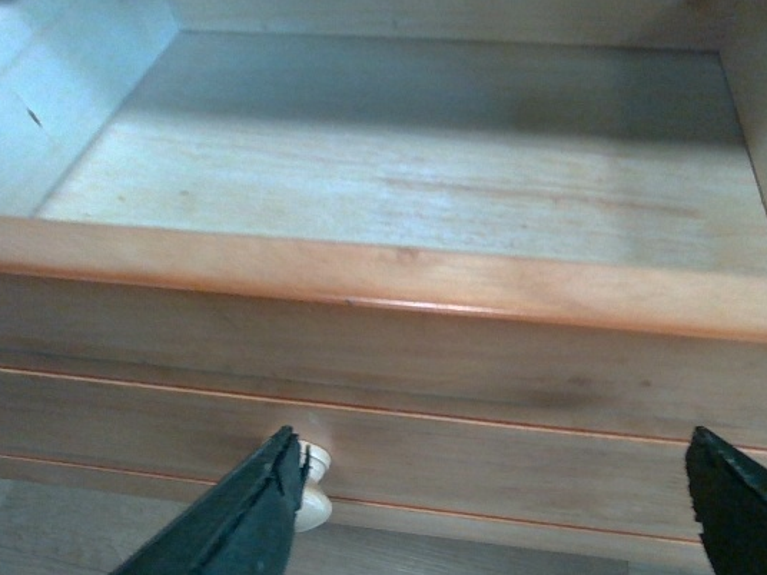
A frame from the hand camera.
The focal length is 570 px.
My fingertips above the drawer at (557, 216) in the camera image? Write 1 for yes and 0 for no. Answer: 0
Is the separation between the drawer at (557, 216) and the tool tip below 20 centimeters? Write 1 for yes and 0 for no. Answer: 1
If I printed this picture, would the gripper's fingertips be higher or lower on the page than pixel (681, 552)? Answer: higher
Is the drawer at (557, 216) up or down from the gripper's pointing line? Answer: down
